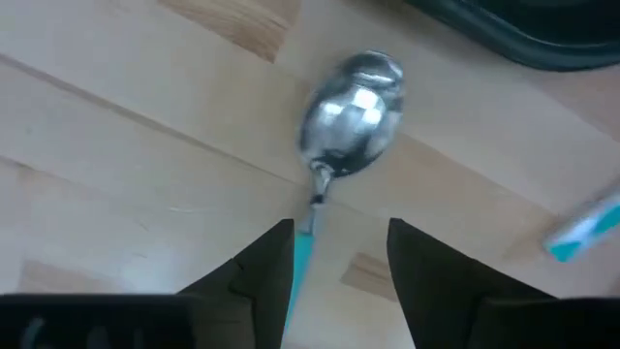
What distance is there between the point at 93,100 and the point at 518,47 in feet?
0.563

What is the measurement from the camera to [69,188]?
14.6cm

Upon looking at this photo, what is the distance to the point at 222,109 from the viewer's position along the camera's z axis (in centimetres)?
13.6

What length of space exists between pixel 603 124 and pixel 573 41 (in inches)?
2.36

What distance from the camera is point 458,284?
6.3cm

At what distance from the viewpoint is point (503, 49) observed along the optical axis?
121mm

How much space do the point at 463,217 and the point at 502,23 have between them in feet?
0.312

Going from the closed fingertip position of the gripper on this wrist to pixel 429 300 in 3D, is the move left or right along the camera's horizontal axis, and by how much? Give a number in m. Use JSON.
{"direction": "right", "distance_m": 0.018}

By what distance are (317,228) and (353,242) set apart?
2.2 cm

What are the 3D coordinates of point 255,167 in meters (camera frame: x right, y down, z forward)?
(-0.026, -0.004, 0.148)

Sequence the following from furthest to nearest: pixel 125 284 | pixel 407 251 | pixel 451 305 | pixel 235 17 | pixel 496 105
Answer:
1. pixel 125 284
2. pixel 496 105
3. pixel 235 17
4. pixel 407 251
5. pixel 451 305

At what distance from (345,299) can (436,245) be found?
0.384 feet

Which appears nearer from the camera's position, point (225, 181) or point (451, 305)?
point (451, 305)

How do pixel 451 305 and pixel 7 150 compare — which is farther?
pixel 7 150

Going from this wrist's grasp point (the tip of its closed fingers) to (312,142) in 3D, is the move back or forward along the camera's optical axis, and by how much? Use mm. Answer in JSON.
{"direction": "forward", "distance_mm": 25}

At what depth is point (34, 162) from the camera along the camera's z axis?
14.0 centimetres

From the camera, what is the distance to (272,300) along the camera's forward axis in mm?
72

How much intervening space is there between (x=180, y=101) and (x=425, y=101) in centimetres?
10.7

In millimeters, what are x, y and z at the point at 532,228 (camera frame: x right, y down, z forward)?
(124, 29, 174)

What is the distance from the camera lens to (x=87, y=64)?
12.5cm

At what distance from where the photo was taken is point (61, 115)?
13.2cm

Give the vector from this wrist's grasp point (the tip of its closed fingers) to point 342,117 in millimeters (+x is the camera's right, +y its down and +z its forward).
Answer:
(2, -42, 18)

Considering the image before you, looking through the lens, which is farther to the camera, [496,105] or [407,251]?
[496,105]

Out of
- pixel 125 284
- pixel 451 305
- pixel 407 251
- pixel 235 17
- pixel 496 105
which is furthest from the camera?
pixel 125 284

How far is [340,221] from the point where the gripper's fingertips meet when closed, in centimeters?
5.4

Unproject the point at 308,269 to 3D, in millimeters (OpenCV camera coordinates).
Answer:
(-1, 52, 174)

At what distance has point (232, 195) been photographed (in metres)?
0.153
